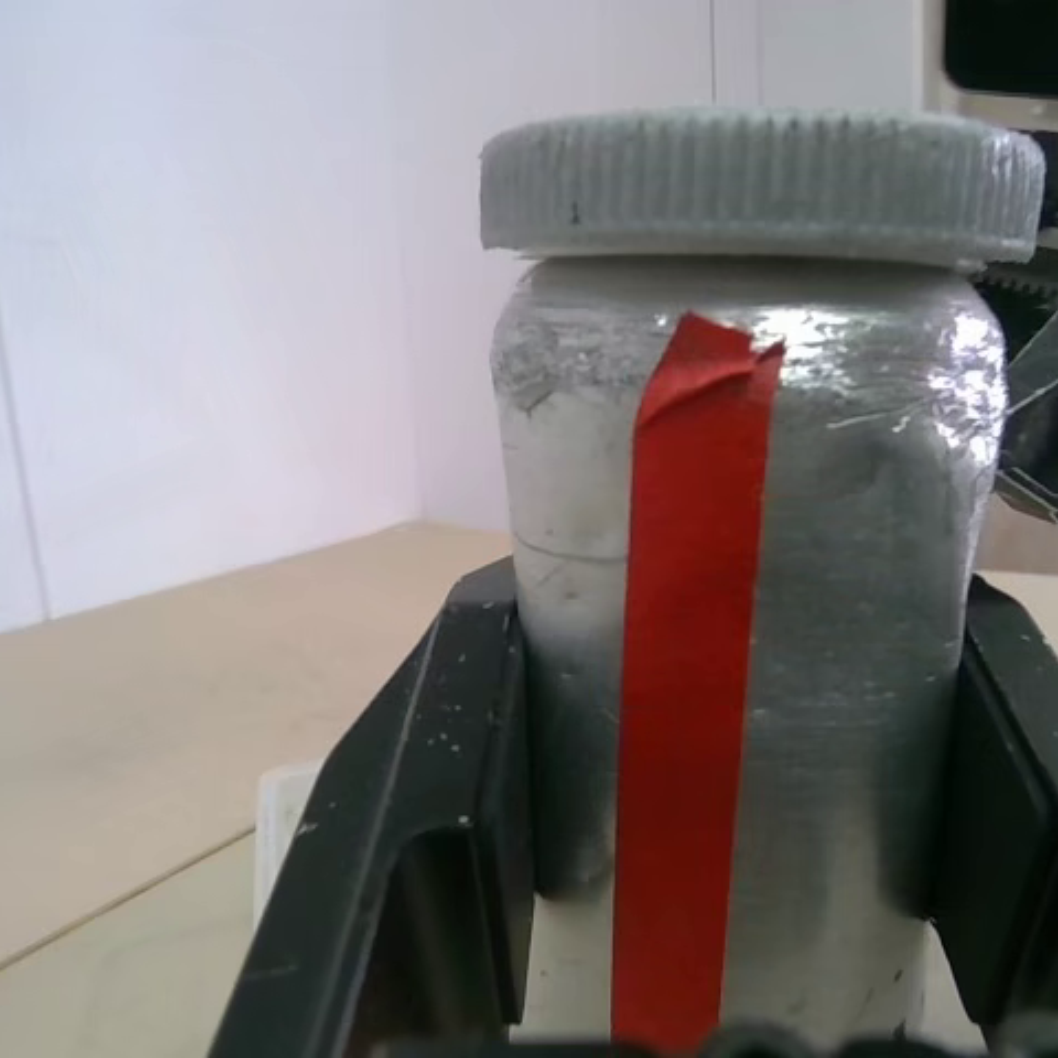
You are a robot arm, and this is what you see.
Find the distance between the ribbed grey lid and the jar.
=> ~3.3 centimeters
